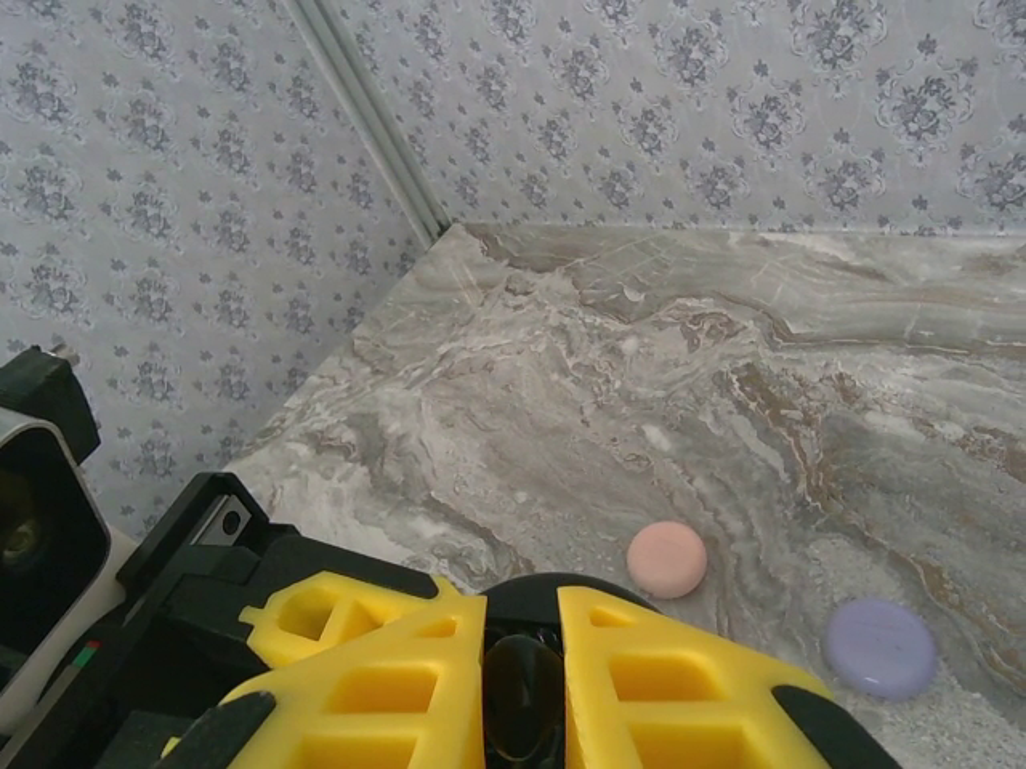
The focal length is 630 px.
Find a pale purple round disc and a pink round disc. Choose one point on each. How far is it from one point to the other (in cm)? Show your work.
Pale purple round disc: pixel (882, 649), depth ≈ 30.9 cm
Pink round disc: pixel (667, 551), depth ≈ 39.0 cm
Offset in the image plane ≈ 9.2 cm
Depth offset = 39.0 − 30.9 = 8.1 cm
Distance = √(offset in the image plane² + depth offset²) = √(9.2² + 8.1²) = 12.3 cm
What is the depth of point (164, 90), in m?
0.630
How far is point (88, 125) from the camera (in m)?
0.587
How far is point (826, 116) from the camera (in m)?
0.508
